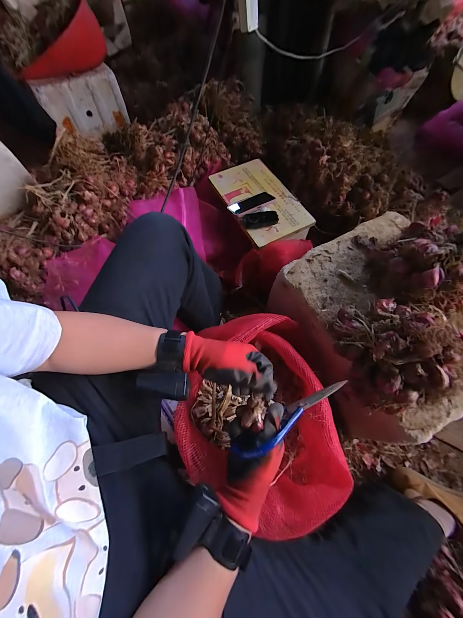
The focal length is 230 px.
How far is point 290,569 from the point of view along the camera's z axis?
0.334 metres

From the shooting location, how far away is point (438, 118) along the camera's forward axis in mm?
1370

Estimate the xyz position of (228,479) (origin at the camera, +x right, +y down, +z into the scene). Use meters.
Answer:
(-0.004, 0.236, 0.315)

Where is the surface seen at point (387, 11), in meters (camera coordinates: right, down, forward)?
(0.777, -1.483, 1.133)

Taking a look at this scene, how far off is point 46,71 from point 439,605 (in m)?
2.363

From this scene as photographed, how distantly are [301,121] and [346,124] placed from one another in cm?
28.6

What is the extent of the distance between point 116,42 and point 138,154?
1.198 m

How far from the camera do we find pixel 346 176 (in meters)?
0.819

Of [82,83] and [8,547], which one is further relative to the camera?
[82,83]

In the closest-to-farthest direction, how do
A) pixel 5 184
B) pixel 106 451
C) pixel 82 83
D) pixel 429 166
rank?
pixel 106 451, pixel 5 184, pixel 82 83, pixel 429 166

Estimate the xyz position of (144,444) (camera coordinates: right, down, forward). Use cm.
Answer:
(-11.8, 18.3, 30.7)

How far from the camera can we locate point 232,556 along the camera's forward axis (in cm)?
26.1

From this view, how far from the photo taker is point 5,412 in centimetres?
21.6

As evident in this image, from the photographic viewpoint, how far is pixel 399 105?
129.1 centimetres

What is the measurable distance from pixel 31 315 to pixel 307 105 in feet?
5.292

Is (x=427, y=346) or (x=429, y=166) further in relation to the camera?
(x=429, y=166)

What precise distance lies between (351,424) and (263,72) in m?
1.539

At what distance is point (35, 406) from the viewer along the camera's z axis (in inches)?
10.00

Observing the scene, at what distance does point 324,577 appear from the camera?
1.127ft

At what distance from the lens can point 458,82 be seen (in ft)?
4.986

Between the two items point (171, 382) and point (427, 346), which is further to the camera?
point (427, 346)

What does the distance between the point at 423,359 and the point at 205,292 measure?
0.440 m

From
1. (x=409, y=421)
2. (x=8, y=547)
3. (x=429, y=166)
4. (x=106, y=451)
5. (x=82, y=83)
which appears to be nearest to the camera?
(x=8, y=547)
